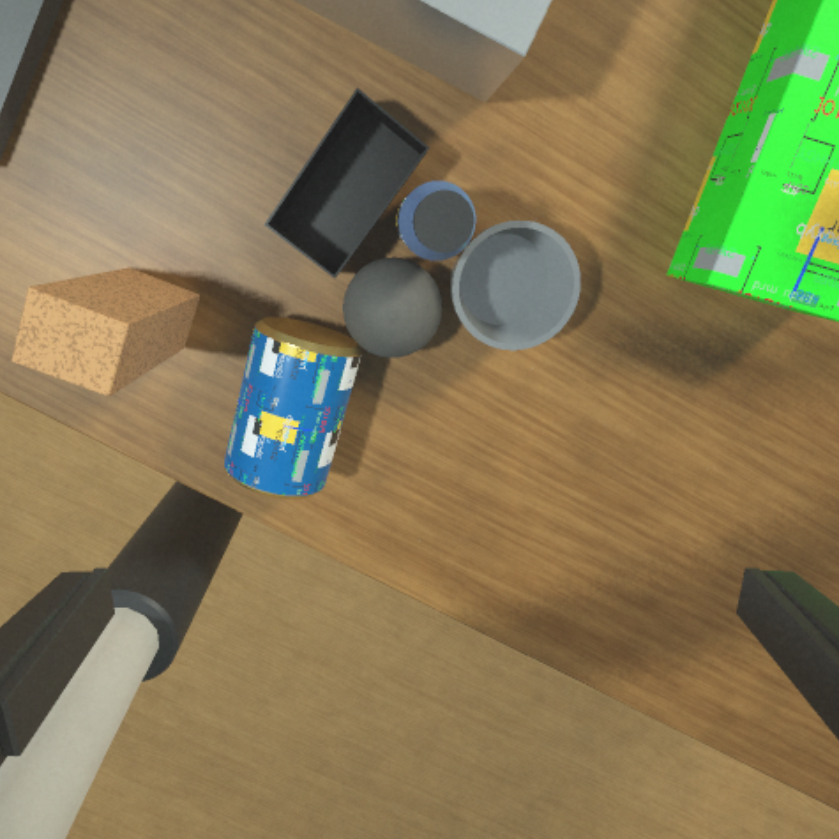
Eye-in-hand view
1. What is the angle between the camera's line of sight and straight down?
18°
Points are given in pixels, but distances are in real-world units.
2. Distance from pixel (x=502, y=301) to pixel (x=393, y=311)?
10.0 centimeters
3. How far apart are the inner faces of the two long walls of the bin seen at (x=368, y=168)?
5.2 centimeters
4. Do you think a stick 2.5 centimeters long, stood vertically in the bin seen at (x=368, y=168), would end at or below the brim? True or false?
true
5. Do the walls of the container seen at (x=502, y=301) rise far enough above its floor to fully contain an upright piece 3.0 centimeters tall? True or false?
true
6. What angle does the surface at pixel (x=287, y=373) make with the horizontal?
9°
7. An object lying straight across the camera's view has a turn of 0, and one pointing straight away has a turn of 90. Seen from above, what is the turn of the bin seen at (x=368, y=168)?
52°
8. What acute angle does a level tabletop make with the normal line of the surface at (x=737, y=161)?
0°
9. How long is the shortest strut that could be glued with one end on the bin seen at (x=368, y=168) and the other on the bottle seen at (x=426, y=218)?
0.6 centimeters
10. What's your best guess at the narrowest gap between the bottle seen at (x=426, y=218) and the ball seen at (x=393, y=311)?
0.7 centimeters
